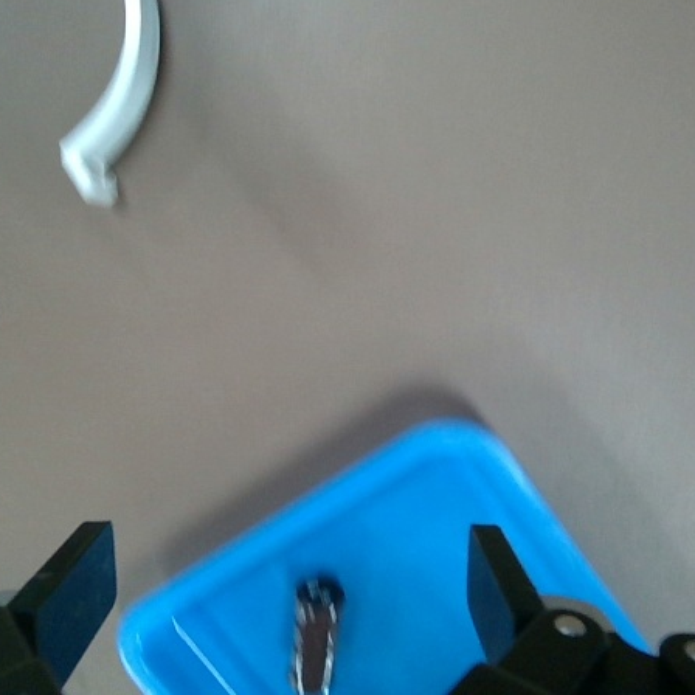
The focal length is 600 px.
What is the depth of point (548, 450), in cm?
33.2
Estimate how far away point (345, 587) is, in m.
0.36
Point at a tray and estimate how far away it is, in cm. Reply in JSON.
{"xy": [449, 494], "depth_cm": 34.2}
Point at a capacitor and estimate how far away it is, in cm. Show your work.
Position in the image: (320, 650)
Endpoints: (295, 633), (337, 636)
Span in the image = √((337 - 295)² + (636 - 633)²) = 42 px
Actual span ≈ 2.4 cm
Depth = focal length · actual span / span in the image = 600 · 2.4 / 42 = 34.3 cm
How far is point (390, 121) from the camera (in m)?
0.30
